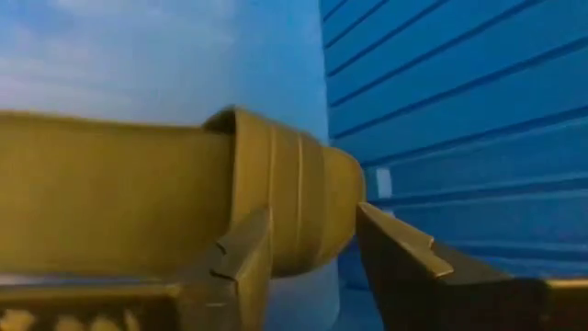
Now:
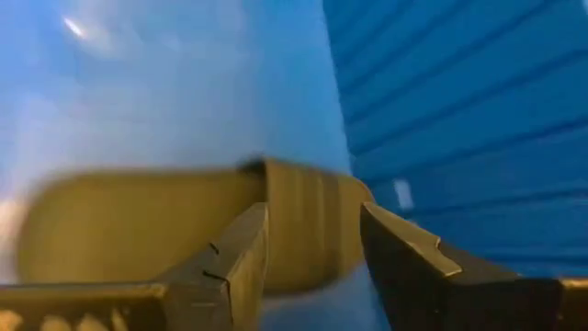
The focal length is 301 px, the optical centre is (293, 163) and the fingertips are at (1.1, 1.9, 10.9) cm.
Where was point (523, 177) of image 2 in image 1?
[518, 167]
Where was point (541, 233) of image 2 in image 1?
[532, 225]
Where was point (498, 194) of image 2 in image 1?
[489, 184]
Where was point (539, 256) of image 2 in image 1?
[527, 248]
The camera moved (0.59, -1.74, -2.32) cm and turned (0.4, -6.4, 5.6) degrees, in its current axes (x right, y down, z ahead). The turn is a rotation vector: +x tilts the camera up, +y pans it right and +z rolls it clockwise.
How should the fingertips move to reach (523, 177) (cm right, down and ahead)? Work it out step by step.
Same point in image 1: (518, 167)
Lens distortion: small
Without the rotation = (518, 167) rotated by (-0.4, 6.4, -5.6) degrees = (575, 144)
Parallax in x = 575 - 523 = 52 px
Pixels from centre = 575 - 293 = 282 px
Depth = (focal length × move right - pixels from centre × move ahead) / parallax = (301 × 0.59 - 282 × (-2.32)) / 52 = (177.59 - (-654.24)) / 52 = 831.83 / 52 = 16.0 cm
Right of the camera ≈ 12.4 cm
Down from the camera ≈ 0.8 cm
Offset = (right, down, depth) - fingertips = (12.4, 0.8, 16.0) - (1.1, 1.9, 10.9) = (11.3, -1.1, 5.1) cm
Between the fingers? no
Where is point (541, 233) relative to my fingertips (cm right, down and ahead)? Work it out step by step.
Same point in image 1: (532, 225)
Lens distortion: small
Without the rotation = (532, 225) rotated by (-0.4, 6.4, -5.6) degrees = (599, 206)
Parallax in x = 599 - 541 = 58 px
Pixels from centre = 599 - 293 = 306 px
Depth = (focal length × move right - pixels from centre × move ahead) / parallax = (301 × 0.59 - 306 × (-2.32)) / 58 = (177.59 - (-709.92)) / 58 = 887.51 / 58 = 15.3 cm
Right of the camera ≈ 12.8 cm
Down from the camera ≈ 3.6 cm
Offset = (right, down, depth) - fingertips = (12.8, 3.6, 15.3) - (1.1, 1.9, 10.9) = (11.7, 1.7, 4.4) cm
Between the fingers? no
